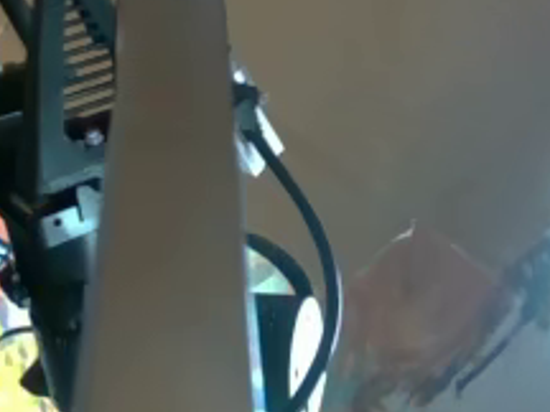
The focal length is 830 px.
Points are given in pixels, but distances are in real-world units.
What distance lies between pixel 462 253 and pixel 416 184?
0.409 ft

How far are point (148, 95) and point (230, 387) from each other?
4.2cm

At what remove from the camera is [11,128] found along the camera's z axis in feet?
1.120

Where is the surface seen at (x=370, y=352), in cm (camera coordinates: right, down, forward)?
(34.4, 54.5, 317.6)

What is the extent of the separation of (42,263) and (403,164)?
2.424ft

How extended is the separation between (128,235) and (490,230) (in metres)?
1.036

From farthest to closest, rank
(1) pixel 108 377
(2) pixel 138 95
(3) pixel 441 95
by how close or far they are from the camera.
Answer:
(3) pixel 441 95
(2) pixel 138 95
(1) pixel 108 377

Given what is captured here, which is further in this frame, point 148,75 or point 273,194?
point 273,194

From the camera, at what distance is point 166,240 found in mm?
79

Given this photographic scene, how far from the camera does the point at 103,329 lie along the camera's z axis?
0.070 m

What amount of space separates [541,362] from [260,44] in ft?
8.646

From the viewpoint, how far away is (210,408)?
66 mm

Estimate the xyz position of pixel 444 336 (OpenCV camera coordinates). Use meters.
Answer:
(0.611, 0.482, 3.170)

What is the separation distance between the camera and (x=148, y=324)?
2.80 inches

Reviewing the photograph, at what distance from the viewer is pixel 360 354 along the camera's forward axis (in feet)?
10.426

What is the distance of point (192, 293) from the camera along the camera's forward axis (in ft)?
0.244

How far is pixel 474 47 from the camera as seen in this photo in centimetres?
94.5

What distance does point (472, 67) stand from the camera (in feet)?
3.142

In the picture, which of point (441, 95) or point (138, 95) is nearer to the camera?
point (138, 95)

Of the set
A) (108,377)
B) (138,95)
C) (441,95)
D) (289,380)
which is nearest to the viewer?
(108,377)

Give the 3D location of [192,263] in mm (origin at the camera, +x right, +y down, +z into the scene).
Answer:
(-8, 5, 77)
